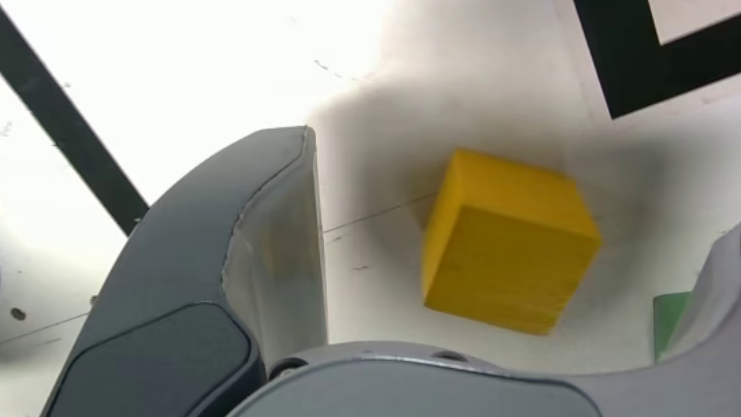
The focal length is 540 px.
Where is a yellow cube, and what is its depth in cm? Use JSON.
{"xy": [512, 234], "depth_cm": 15.0}
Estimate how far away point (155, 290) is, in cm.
7.8
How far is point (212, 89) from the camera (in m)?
0.190
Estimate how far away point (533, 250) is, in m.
0.151
